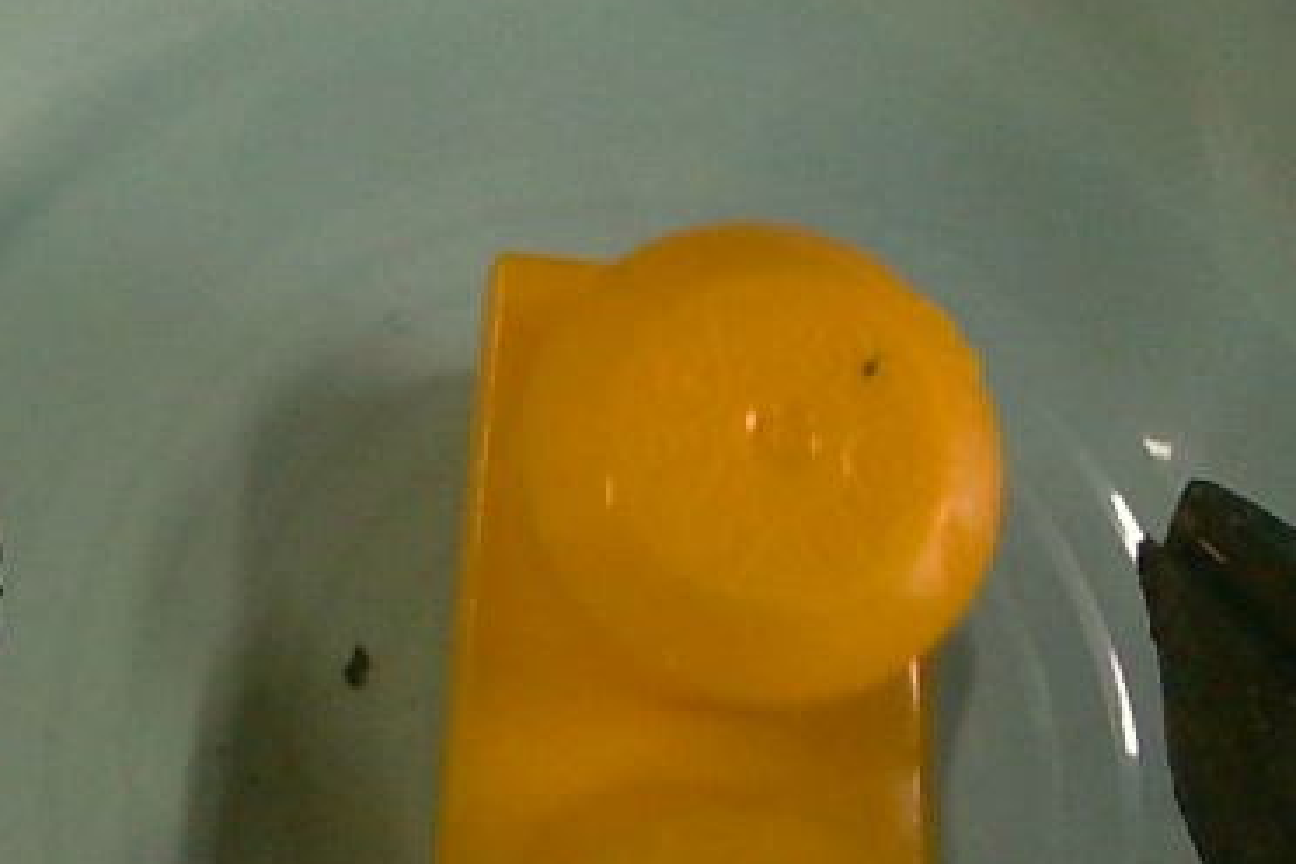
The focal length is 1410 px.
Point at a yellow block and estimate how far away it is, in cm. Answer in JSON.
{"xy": [708, 667], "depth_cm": 7.6}
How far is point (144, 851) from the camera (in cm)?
11.5
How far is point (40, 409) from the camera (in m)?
0.13
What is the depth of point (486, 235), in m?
0.13
